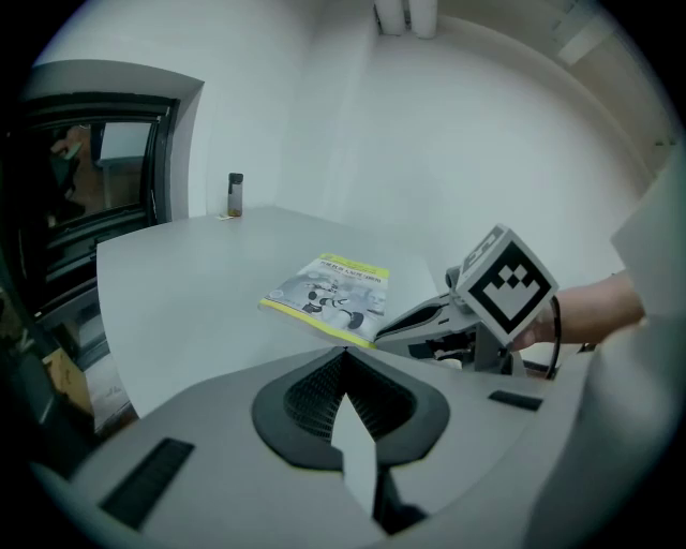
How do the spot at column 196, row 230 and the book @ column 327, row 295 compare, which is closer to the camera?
The book @ column 327, row 295.

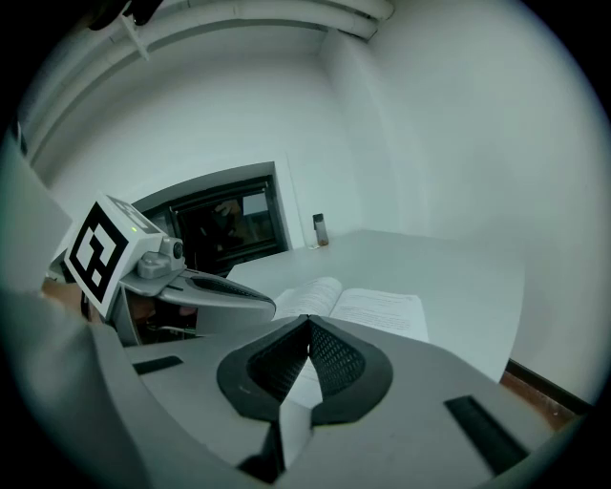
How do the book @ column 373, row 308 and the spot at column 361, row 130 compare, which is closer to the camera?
The book @ column 373, row 308.

